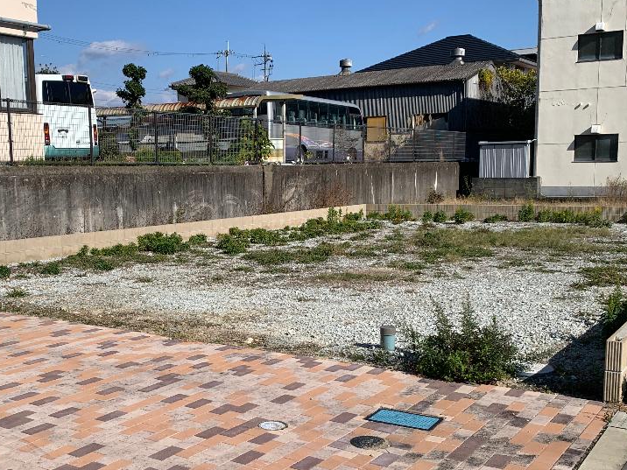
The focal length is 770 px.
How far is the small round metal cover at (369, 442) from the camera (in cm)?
512.1
